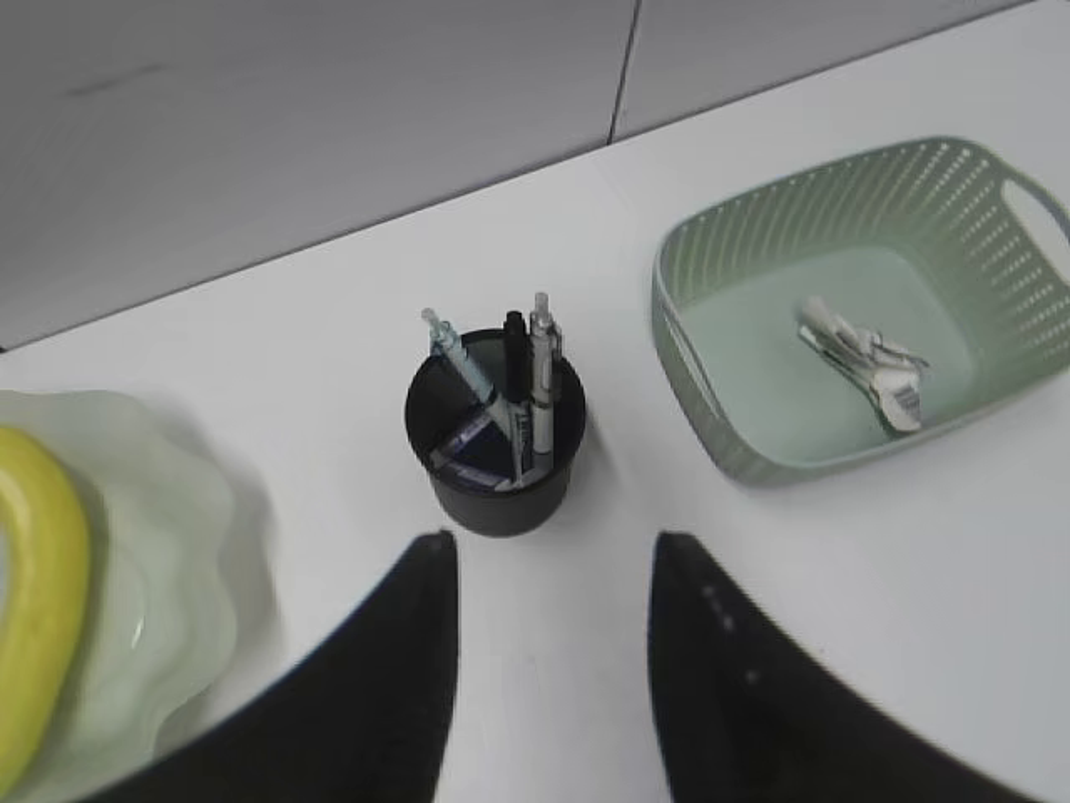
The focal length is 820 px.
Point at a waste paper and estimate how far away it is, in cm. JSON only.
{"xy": [861, 352], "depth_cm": 47.5}
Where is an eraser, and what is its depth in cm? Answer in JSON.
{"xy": [477, 452], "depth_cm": 39.1}
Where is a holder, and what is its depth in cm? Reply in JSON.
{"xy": [497, 501], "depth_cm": 36.9}
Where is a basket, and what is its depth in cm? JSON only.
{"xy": [1003, 218], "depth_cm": 44.8}
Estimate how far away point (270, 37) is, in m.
0.367
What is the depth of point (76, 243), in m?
0.435
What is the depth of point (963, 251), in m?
0.479
